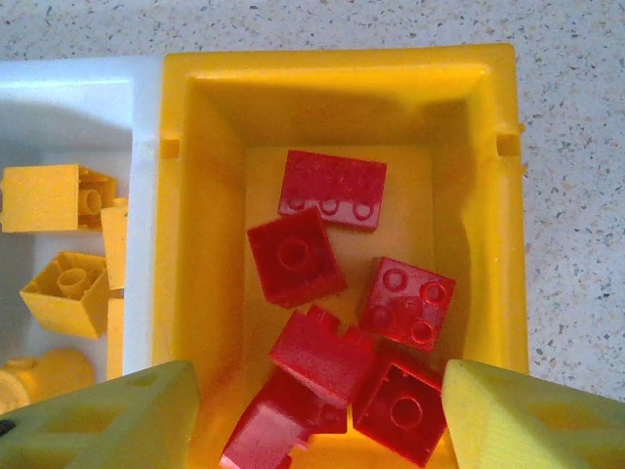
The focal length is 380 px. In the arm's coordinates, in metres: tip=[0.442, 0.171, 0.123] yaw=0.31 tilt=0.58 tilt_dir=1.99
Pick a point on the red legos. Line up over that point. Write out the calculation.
Red legos: at (292, 257)
Going straight down, the gripper lands at: (329, 342)
Offset right in the picture ≈ -0.015 m
Offset up in the picture ≈ 0.034 m
Picture right, in the arm's axes = (cos(yaw), sin(yaw)) = (cos(0.31), sin(0.31)) = (0.952, 0.305)
Picture up, in the arm's axes = (-sin(yaw), cos(yaw)) = (-0.305, 0.952)
Move = offset right × picture right + offset up × picture up = -0.015 × (0.952, 0.305) + 0.034 × (-0.305, 0.952) = (-0.025, 0.028) m
Target = tip + move = (0.442, 0.171) + (-0.025, 0.028) = (0.417, 0.199) m
Length of the move = √((-0.025)² + 0.028²) = 0.038 m
Lined up before the move (within 0.02 m)? 0.038 ≥ 0.02, so no
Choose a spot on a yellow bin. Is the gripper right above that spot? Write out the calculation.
Yellow bin: at (200, 194)
Going straight down, the gripper lands at: (329, 342)
Offset right in the picture ≈ -0.046 m
Offset up in the picture ≈ 0.057 m
Picture right, in the arm's axes = (cos(yaw), sin(yaw)) = (cos(0.31), sin(0.31)) = (0.952, 0.305)
Picture up, in the arm's axes = (-sin(yaw), cos(yaw)) = (-0.305, 0.952)
Move = offset right × picture right + offset up × picture up = -0.046 × (0.952, 0.305) + 0.057 × (-0.305, 0.952) = (-0.061, 0.040) m
Target = tip + move = (0.442, 0.171) + (-0.061, 0.040) = (0.381, 0.211) m
Length of the move = √((-0.061)² + 0.040²) = 0.073 m
Lined up (within 0.02 m)? 0.073 ≥ 0.02, so no
